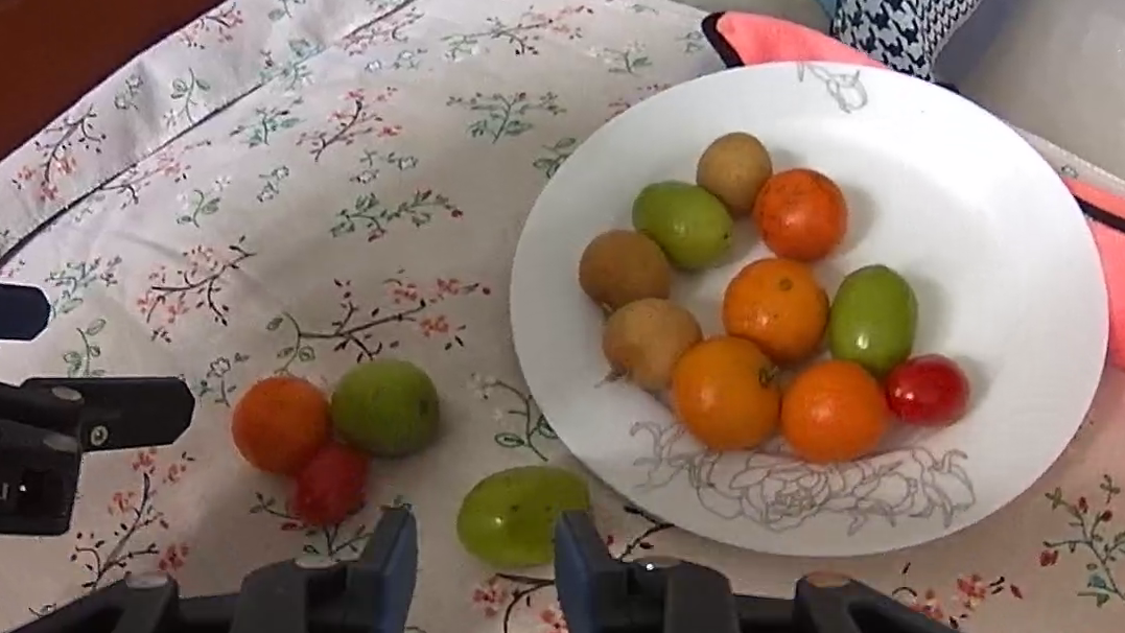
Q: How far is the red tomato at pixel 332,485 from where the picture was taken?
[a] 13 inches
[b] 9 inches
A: [b] 9 inches
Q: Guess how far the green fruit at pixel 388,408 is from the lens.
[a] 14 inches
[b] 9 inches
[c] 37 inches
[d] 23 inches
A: [b] 9 inches
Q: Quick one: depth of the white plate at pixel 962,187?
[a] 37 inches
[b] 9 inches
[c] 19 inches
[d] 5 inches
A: [b] 9 inches
